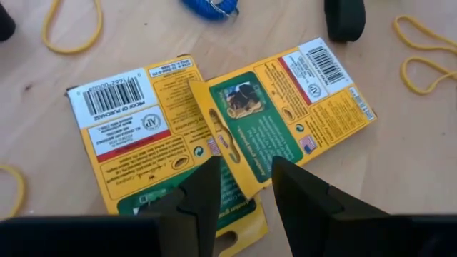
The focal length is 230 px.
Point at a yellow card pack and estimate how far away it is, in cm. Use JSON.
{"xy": [284, 107], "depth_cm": 14.6}
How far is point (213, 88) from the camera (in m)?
0.139
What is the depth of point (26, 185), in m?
0.114
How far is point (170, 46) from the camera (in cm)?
15.5
